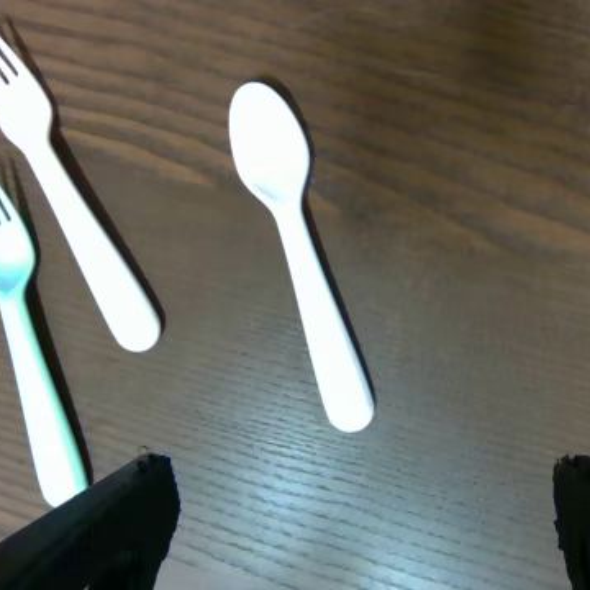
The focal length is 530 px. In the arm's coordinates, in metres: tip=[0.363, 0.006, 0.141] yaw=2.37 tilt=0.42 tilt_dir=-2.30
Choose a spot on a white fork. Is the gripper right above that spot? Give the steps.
White fork: pixel (7, 84)
Going straight down, the gripper lands at: (363, 359)
Offset right in the picture ~ -0.165 m
Offset up in the picture ~ 0.125 m
Picture right, in the arm's axes = (cos(yaw), sin(yaw)) = (cos(2.37), sin(2.37)) = (-0.717, 0.697)
Picture up, in the arm's axes = (-sin(yaw), cos(yaw)) = (-0.697, -0.717)
Move = offset right * picture right + offset up * picture up = -0.165 * (-0.717, 0.697) + 0.125 * (-0.697, -0.717) = (0.031, -0.205) m
Goal = tip + move = (0.363, 0.006) + (0.031, -0.205) = (0.394, -0.199) m
Length of the move = sqrt(0.031**2 + (-0.205)**2) = 0.207 m
Lined up (within 0.02 m)? 0.207 >= 0.02, so no
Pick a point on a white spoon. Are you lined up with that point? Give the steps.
White spoon: pixel (269, 145)
Going straight down, the gripper lands at: (363, 359)
Offset right in the picture ~ -0.042 m
Offset up in the picture ~ 0.096 m
Picture right, in the arm's axes = (cos(yaw), sin(yaw)) = (cos(2.37), sin(2.37)) = (-0.717, 0.697)
Picture up, in the arm's axes = (-sin(yaw), cos(yaw)) = (-0.697, -0.717)
Move = offset right * picture right + offset up * picture up = -0.042 * (-0.717, 0.697) + 0.096 * (-0.697, -0.717) = (-0.037, -0.098) m
Goal = tip + move = (0.363, 0.006) + (-0.037, -0.098) = (0.326, -0.092) m
Length of the move = sqrt((-0.037)**2 + (-0.098)**2) = 0.105 m
Lined up (within 0.02 m)? 0.105 >= 0.02, so no
